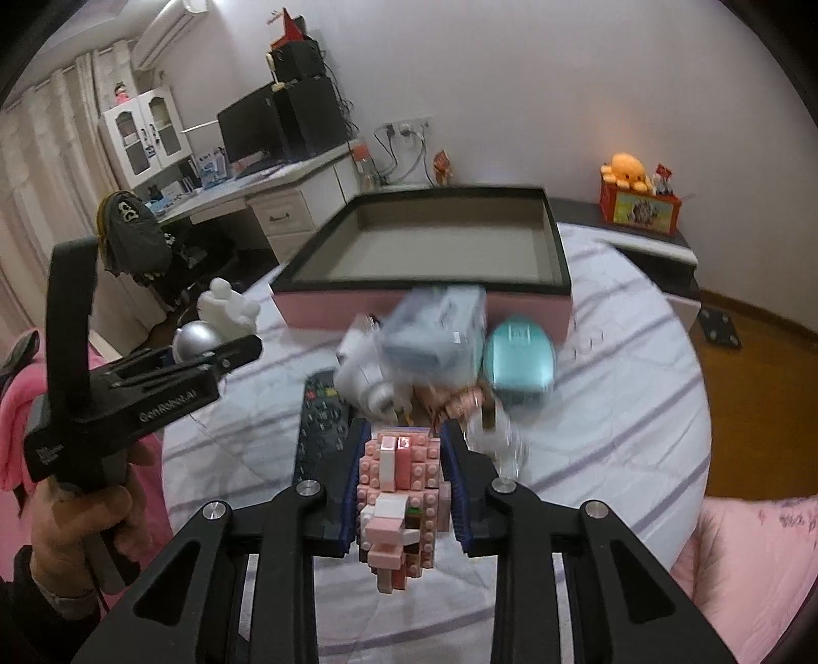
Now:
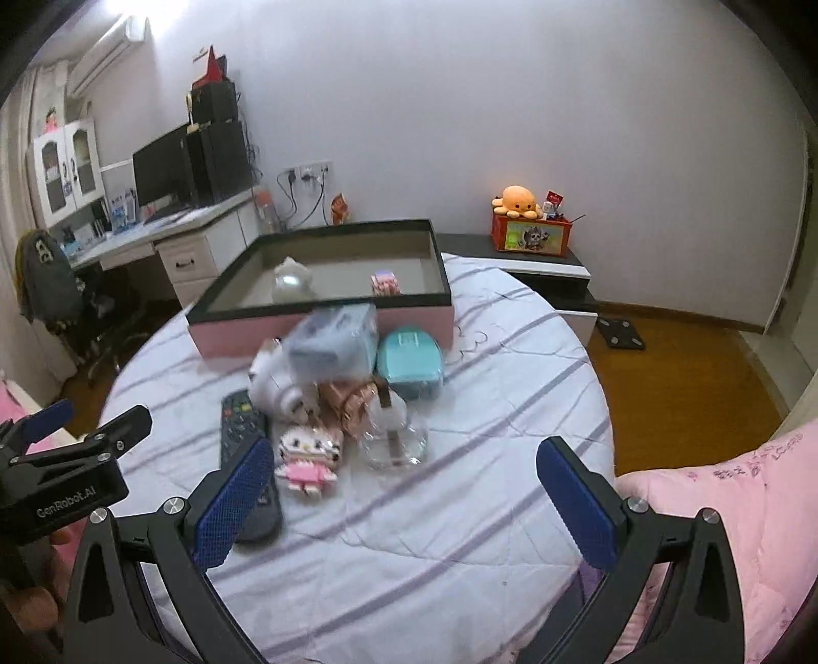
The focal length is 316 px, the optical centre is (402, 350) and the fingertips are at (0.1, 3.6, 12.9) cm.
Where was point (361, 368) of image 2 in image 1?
[464, 373]
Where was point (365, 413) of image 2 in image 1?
[464, 430]
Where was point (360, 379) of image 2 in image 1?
[462, 384]
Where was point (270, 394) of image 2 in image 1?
[358, 386]
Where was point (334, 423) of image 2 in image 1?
[426, 425]
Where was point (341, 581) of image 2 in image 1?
[401, 600]
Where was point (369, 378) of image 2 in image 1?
[473, 383]
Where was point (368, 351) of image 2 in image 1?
[474, 351]
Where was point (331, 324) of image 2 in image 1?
[433, 315]
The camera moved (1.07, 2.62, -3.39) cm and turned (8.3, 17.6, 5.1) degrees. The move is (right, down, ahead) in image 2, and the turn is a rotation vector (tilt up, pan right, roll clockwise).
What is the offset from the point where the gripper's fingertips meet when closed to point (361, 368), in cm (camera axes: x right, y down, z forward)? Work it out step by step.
Same point in image 1: (464, 373)
Lens distortion: small
Without the rotation = (464, 373) rotated by (-8.3, -17.6, -5.1) degrees = (370, 418)
Shift in y = 418 − 368 = 50 px
Pixels from centre = 418 − 350 = 68 px
Depth = (focal length × move down − pixels from centre × move ahead) / shift = (316 × 2.62 − 68 × (-3.39)) / 50 = (827.92 − (-230.52)) / 50 = 1058.44 / 50 = 21.2 cm
Right of the camera = (x − centre x) × depth / focal length = (361 − 402) × 21.2 / 316 = -2.8 cm
Down from the camera = (y − centre y) × depth / focal length = (368 − 350) × 21.2 / 316 = 1.2 cm
Offset = (right, down, depth) − fingertips = (-2.8, 1.2, 21.2) − (0.1, 3.6, 12.9) = (-2.9, -2.4, 8.3) cm
Is that point where the fingertips would close? no
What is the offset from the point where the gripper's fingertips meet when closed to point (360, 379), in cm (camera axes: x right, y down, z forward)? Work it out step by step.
Same point in image 1: (462, 384)
Lens distortion: small
Without the rotation = (462, 384) rotated by (-8.3, -17.6, -5.1) degrees = (369, 430)
Shift in y = 430 − 379 = 51 px
Pixels from centre = 430 − 350 = 80 px
Depth = (focal length × move down − pixels from centre × move ahead) / shift = (316 × 2.62 − 80 × (-3.39)) / 51 = (827.92 − (-271.2)) / 51 = 1099.12 / 51 = 21.6 cm
Right of the camera = (x − centre x) × depth / focal length = (360 − 402) × 21.6 / 316 = -2.9 cm
Down from the camera = (y − centre y) × depth / focal length = (379 − 350) × 21.6 / 316 = 2.0 cm
Offset = (right, down, depth) − fingertips = (-2.9, 2.0, 21.6) − (0.1, 3.6, 12.9) = (-3.0, -1.6, 8.7) cm
Is that point where the fingertips would close? no
